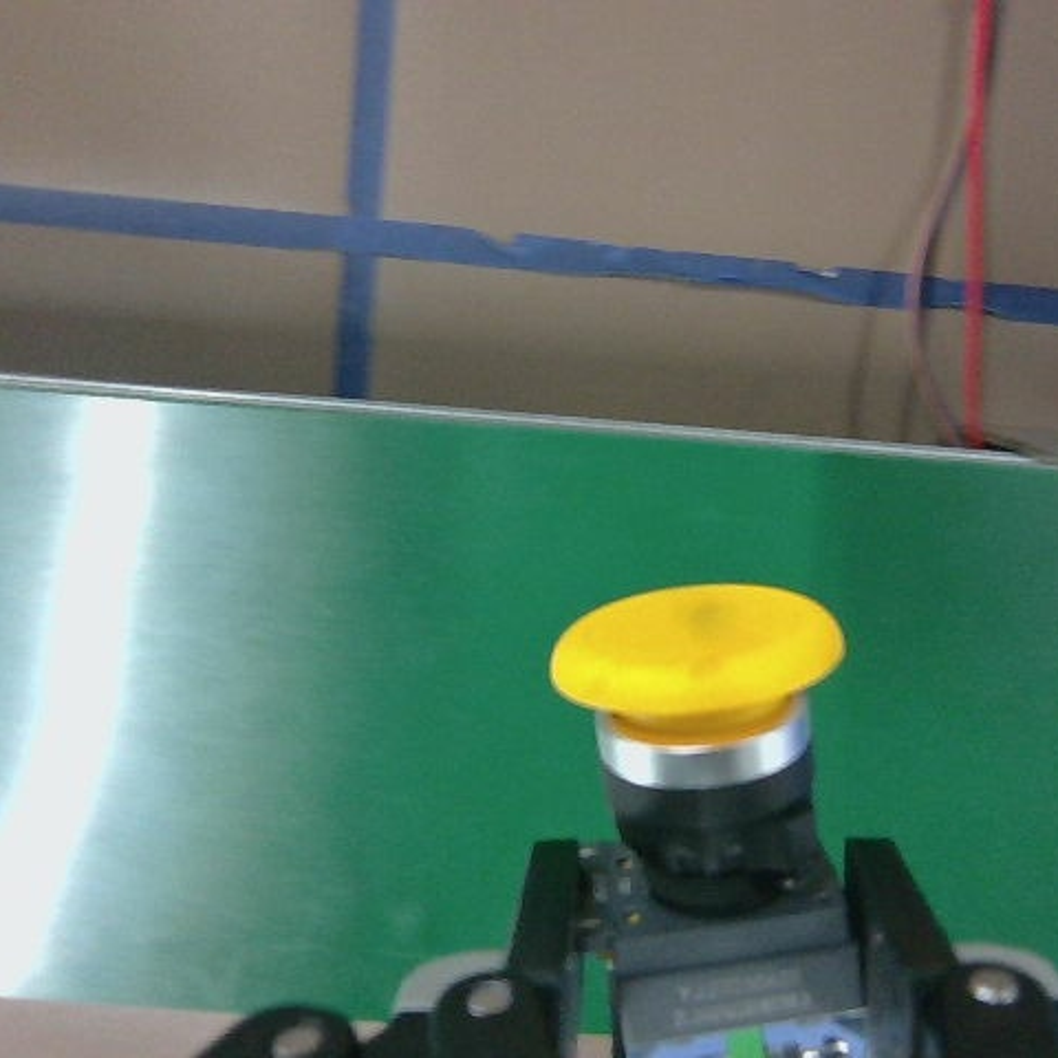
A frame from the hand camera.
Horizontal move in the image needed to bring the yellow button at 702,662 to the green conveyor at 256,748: left.
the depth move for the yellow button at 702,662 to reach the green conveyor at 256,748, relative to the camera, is farther
